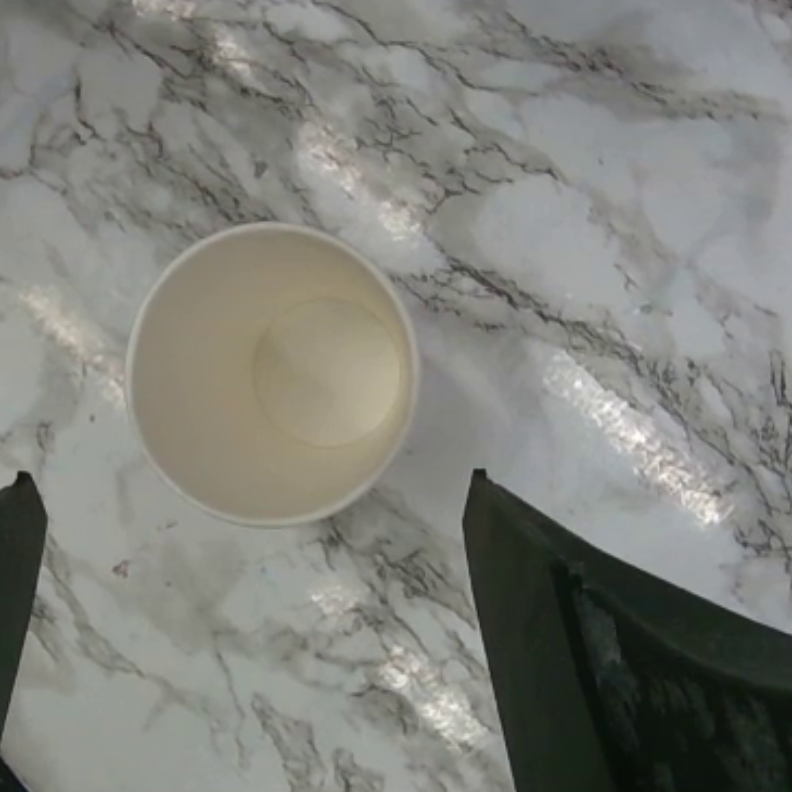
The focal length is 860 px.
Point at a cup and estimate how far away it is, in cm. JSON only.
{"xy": [272, 361], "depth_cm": 35.7}
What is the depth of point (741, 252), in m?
0.320
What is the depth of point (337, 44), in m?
0.351
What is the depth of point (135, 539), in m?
0.376
